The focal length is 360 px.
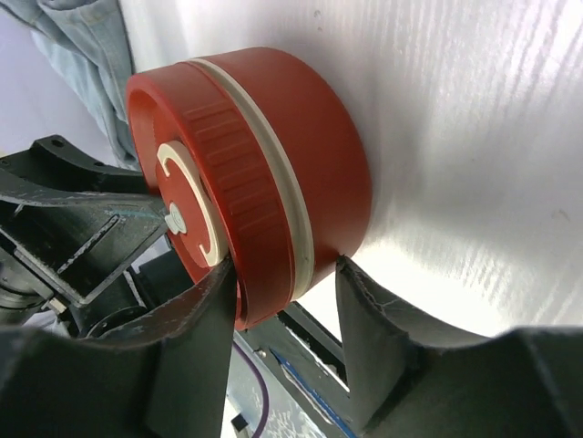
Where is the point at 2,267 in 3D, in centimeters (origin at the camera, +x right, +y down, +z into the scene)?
(-17.5, 2.9, 21.3)

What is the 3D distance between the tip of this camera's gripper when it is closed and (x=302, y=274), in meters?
0.01

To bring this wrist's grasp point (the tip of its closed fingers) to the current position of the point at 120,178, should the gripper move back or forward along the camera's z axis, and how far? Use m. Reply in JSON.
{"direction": "forward", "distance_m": 0.073}

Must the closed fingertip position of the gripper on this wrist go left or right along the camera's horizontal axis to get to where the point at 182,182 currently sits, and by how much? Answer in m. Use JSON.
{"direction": "left", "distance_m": 0.043}

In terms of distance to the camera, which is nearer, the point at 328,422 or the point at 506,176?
the point at 506,176

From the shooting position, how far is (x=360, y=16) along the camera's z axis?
115 millimetres

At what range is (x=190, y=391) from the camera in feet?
0.20

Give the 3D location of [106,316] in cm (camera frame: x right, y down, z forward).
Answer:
(-17.2, 8.9, 32.7)

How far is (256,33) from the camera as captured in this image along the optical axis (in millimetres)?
161

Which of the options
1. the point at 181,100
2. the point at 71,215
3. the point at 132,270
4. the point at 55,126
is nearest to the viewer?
the point at 181,100

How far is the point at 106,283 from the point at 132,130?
9.2 cm

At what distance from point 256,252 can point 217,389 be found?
0.05m

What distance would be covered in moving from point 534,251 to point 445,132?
0.04m

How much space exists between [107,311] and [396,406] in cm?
33.3

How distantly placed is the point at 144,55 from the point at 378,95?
0.786 feet

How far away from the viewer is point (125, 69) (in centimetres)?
32.1

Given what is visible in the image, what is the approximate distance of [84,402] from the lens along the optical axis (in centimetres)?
3.6

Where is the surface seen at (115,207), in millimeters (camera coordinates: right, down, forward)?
(-93, -7, 187)

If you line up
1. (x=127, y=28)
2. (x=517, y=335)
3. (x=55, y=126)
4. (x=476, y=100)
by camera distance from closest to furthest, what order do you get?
1. (x=517, y=335)
2. (x=476, y=100)
3. (x=127, y=28)
4. (x=55, y=126)

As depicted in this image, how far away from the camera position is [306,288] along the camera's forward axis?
0.15 meters

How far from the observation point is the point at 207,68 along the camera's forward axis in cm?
13.2

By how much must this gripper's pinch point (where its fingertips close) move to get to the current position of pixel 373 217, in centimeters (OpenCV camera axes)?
(3.7, -1.8, 0.4)

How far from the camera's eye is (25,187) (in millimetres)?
189

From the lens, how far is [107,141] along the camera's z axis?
0.59 metres

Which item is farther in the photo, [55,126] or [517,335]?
[55,126]

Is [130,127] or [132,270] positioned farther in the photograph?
[132,270]

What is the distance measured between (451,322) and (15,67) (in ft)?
1.98
